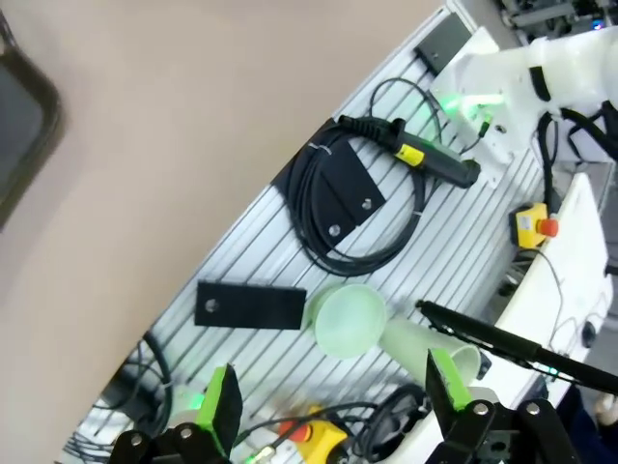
i need the depth for the point at (351, 66)
In millimeters, please. Answer in JSON.
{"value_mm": 338}

distance camera the point at (150, 59)
In millimeters, please. Answer in JSON.
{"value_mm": 246}

I'd like the distance from the camera to the point at (428, 341). In millimeters, please. Answer in JSON.
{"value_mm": 438}

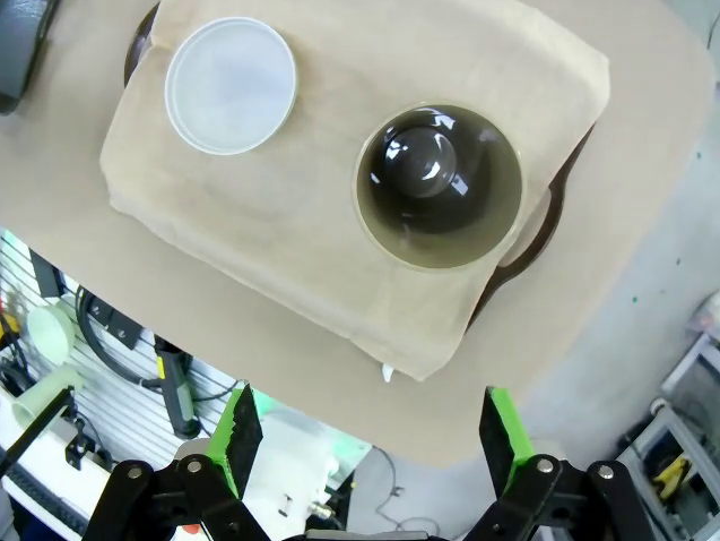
i need the depth for the point at (206, 430)
In millimeters, please. Answer in JSON.
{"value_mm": 669}

distance camera the point at (54, 45)
In millimeters, please. Answer in JSON.
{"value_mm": 329}

I'd like the distance from the camera to the point at (314, 424). In millimeters, please. Answer in JSON.
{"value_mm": 622}

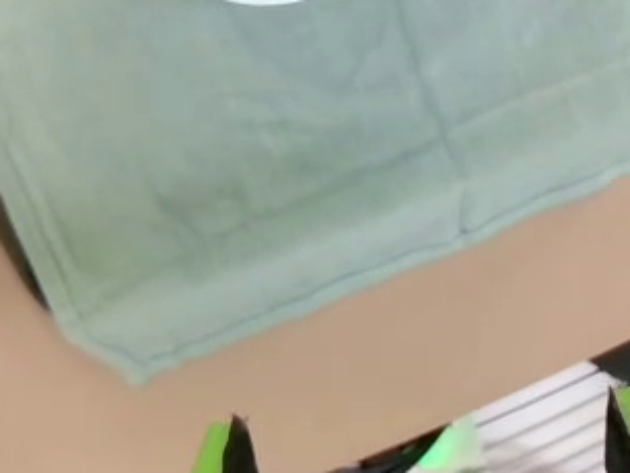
i need the depth for the point at (486, 1)
In millimeters, please. Answer in JSON.
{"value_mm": 333}

distance camera the point at (262, 208)
In millimeters, please. Answer in JSON.
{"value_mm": 345}

I'd like the distance from the camera to the point at (161, 299). In millimeters, please. Answer in JSON.
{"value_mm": 351}

